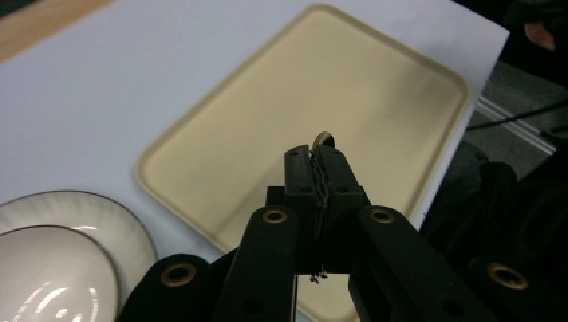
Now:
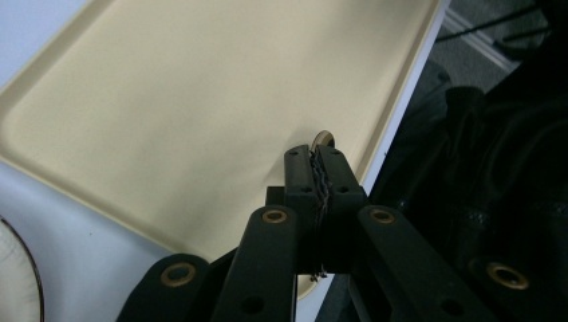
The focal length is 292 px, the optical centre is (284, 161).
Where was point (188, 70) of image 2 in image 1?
[270, 137]
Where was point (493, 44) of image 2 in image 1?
[540, 135]
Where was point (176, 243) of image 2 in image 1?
hidden
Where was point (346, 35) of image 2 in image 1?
[391, 118]
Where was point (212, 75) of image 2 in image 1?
[287, 142]
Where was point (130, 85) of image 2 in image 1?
[229, 144]
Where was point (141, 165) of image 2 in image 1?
[231, 202]
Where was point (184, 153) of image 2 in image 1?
[262, 197]
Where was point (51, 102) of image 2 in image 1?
[177, 152]
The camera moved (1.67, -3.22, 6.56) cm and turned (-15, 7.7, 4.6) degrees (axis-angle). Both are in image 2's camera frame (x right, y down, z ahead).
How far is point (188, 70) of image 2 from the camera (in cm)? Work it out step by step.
Match in image 1: (270, 137)
Lens distortion: small
Without the rotation = (270, 137) rotated by (15, -7.7, -4.6) degrees = (223, 58)
Disparity in x = 223 - 188 = 35 px
Pixels from centre = 223 - 284 = -61 px
Depth = (focal length * move right - pixels from centre * move ahead) / disparity = (292 * 1.67 - (-61) * 6.56) / 35 = (487.64 - (-400.16)) / 35 = 887.8 / 35 = 25.4 cm
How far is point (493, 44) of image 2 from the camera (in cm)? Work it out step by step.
Match in image 1: (540, 135)
Lens distortion: small
Without the rotation = (540, 135) rotated by (15, -7.7, -4.6) degrees = (485, 42)
Disparity in x = 485 - 493 = -8 px, too small to triangulate
Depth ≈ 118.9 cm
